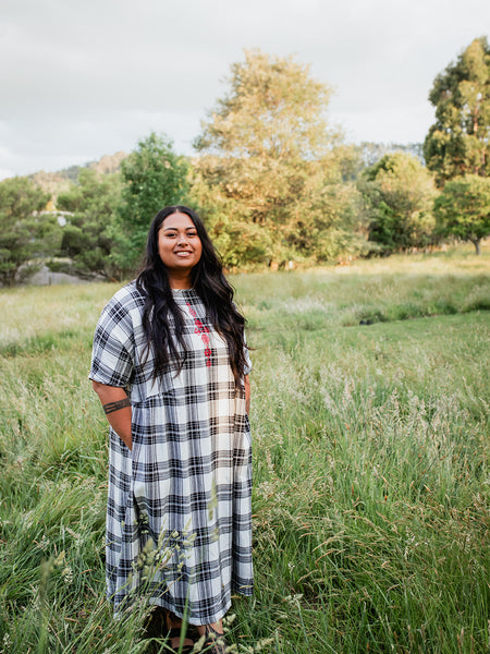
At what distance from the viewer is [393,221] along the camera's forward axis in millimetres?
36812

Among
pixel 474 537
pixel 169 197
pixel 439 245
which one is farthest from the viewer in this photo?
pixel 439 245

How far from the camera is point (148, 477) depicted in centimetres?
166

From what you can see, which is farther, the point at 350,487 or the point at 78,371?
the point at 78,371

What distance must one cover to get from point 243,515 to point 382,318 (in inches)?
308

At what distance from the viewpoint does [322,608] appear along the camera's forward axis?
1786 mm

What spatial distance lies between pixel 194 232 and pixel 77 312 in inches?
334

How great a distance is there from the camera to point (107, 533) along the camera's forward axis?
179cm

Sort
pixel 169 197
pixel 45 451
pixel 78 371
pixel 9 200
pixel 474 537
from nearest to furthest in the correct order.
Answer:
pixel 474 537, pixel 45 451, pixel 78 371, pixel 169 197, pixel 9 200

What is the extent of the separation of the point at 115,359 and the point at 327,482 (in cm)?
159

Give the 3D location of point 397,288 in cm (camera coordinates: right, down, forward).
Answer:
(426, -108, 1152)

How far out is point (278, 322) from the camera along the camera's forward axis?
8.37 m

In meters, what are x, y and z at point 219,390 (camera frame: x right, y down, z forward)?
(-0.11, 0.28, 1.80)

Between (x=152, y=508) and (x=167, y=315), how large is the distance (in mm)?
786

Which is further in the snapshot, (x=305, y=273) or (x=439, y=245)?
(x=439, y=245)

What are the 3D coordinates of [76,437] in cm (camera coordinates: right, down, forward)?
(-133, 87, 327)

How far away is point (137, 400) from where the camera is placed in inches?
68.3

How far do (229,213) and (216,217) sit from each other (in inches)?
50.7

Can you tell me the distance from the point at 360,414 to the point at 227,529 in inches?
76.7

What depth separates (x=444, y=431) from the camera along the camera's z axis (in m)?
3.11

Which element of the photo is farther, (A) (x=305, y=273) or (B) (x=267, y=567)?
(A) (x=305, y=273)

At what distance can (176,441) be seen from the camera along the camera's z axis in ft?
5.55

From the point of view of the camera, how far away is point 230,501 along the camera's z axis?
183cm
